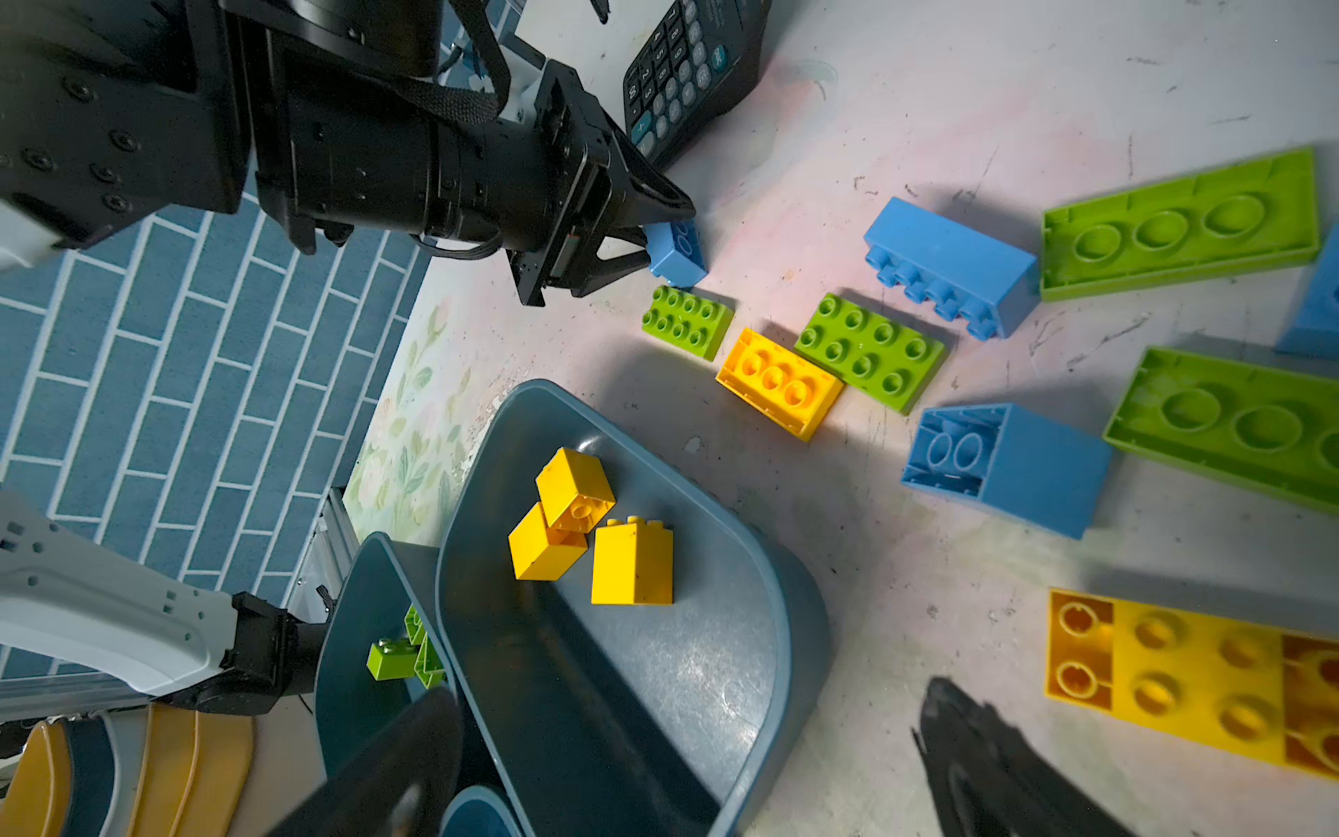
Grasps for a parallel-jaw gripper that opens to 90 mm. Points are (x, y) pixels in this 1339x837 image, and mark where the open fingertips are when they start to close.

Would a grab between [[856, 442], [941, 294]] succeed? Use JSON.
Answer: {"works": false, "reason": "blocked"}

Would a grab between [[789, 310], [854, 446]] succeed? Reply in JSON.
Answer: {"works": true}

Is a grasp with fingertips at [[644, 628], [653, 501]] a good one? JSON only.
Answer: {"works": true}

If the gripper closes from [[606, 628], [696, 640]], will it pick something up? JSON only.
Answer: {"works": false, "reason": "slips"}

